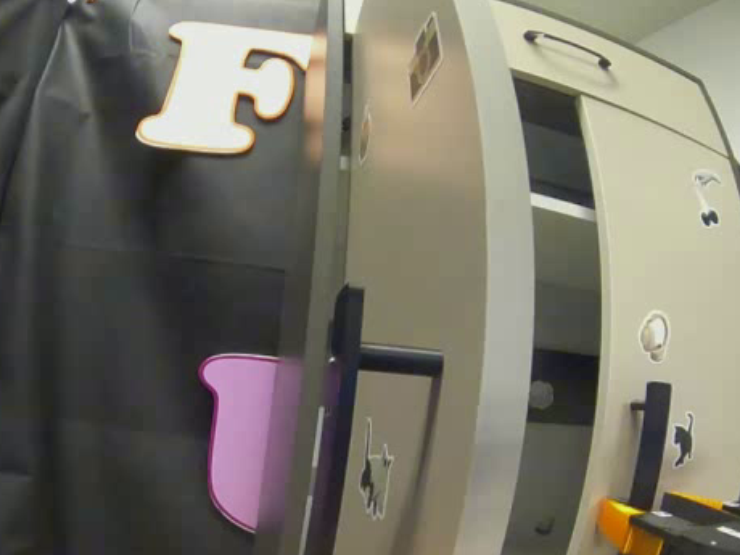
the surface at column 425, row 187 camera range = 203 millimeters.
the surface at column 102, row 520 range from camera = 565 millimeters.
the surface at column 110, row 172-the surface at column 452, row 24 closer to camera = The surface at column 452, row 24.
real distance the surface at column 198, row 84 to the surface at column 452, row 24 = 694 millimeters.
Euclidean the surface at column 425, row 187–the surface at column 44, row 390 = 614 millimeters.
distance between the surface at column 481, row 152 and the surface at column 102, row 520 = 715 millimeters.
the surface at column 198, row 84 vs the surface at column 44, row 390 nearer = The surface at column 44, row 390.
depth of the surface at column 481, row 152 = 146 millimeters.
